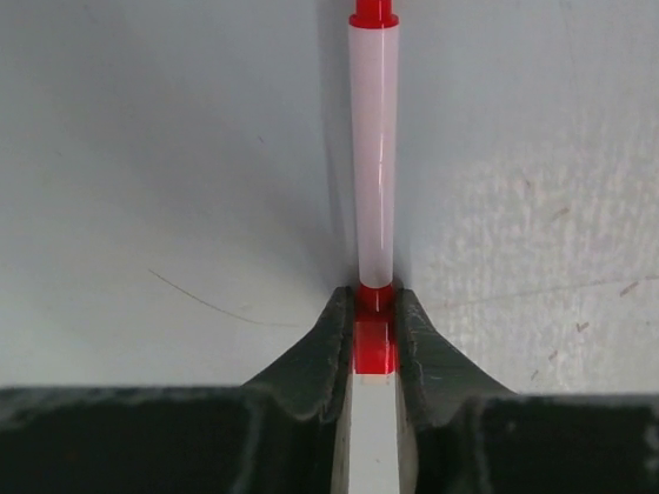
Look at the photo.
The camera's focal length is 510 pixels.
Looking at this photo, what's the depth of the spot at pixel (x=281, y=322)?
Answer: About 16.3 cm
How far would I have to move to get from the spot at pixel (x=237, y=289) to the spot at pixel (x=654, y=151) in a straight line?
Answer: About 11.9 cm
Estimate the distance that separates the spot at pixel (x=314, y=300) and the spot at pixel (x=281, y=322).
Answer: About 1.5 cm
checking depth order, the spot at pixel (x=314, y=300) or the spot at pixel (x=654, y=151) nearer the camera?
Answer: The spot at pixel (x=654, y=151)
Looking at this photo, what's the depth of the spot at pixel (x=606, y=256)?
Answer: About 13.4 cm
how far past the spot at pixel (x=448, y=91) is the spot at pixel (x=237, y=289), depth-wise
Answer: About 4.6 cm
